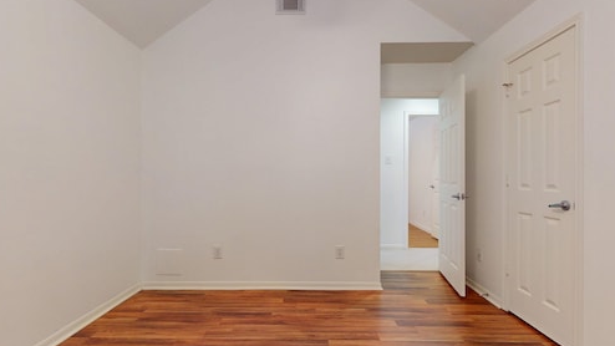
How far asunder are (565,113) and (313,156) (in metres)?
1.98

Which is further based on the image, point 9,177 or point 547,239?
point 547,239

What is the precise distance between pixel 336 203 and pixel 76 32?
251cm

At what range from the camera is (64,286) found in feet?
7.64

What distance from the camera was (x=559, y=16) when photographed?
227 centimetres

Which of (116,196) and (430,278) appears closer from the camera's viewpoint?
(116,196)

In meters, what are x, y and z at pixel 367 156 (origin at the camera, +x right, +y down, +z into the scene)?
(0.59, -0.16, 3.34)

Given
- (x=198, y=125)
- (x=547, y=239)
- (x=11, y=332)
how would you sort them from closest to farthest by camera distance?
(x=11, y=332) < (x=547, y=239) < (x=198, y=125)

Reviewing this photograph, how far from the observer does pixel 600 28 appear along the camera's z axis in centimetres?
194

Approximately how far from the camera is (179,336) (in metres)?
2.35

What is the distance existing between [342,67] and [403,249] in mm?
2959

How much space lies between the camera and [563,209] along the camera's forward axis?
2.19 metres

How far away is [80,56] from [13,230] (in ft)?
4.33

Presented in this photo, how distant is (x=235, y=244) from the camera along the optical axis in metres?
3.37

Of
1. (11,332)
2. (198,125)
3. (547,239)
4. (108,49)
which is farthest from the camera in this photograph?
(198,125)

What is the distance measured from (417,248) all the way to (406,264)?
43.3 inches

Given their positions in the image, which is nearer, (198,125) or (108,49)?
(108,49)

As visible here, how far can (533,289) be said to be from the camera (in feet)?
8.17

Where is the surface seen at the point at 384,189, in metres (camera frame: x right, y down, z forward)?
(1.14, 0.25, 5.11)

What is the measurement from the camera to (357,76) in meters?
3.35

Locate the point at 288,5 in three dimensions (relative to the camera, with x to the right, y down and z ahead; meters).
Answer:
(-0.19, -1.61, 3.33)

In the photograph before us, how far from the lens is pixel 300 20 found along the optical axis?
3.35 meters

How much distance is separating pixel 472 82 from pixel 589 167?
1.68 metres
